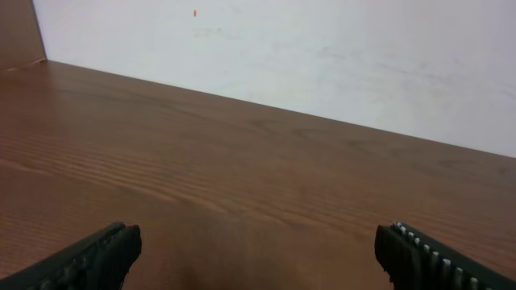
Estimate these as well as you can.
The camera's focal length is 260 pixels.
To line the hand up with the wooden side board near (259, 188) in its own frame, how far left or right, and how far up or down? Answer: 0.1 cm to the left, 15.3 cm down
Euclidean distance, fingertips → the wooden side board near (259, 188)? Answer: 29.1 cm
